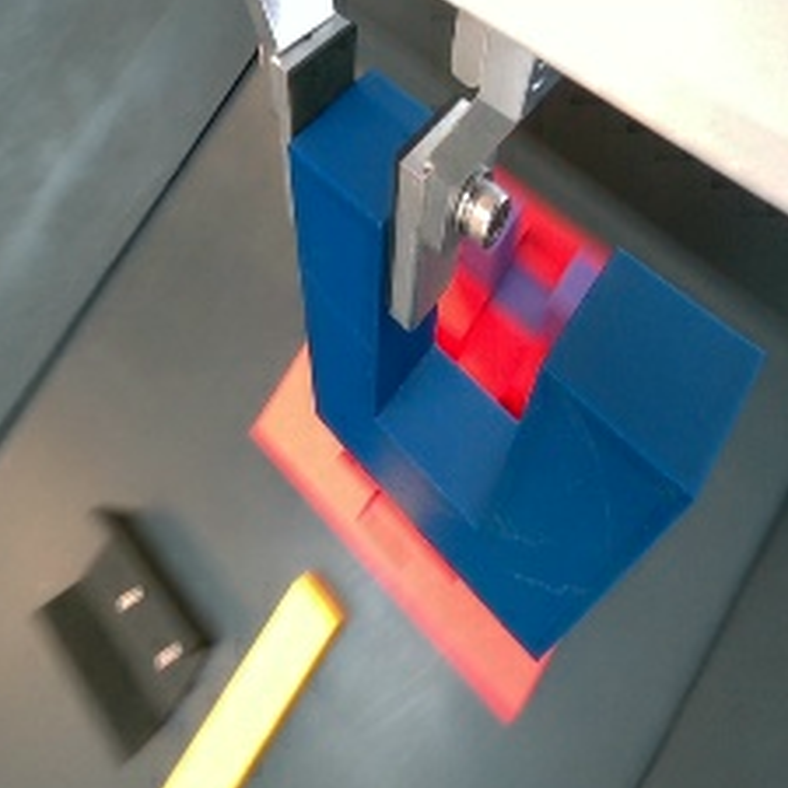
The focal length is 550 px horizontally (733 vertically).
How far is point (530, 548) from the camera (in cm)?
14.0
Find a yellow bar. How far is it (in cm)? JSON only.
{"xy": [278, 663], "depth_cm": 39.1}
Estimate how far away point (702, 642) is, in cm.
37.0
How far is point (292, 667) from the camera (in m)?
0.39
